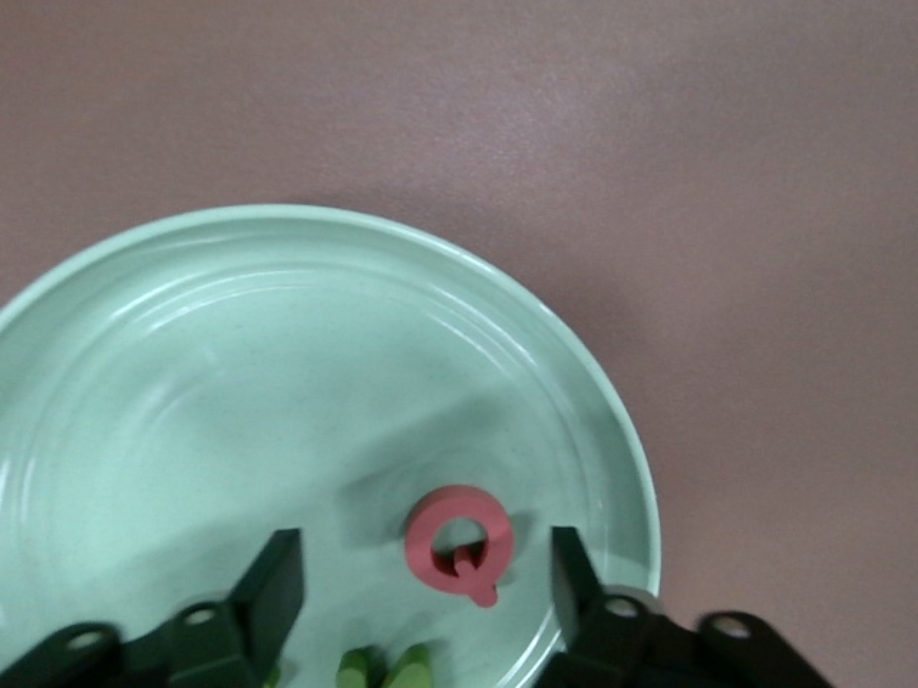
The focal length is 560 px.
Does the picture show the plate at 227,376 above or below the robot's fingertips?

Above.

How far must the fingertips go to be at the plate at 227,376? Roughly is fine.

8 cm.

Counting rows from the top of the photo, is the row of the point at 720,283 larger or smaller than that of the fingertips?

Smaller.

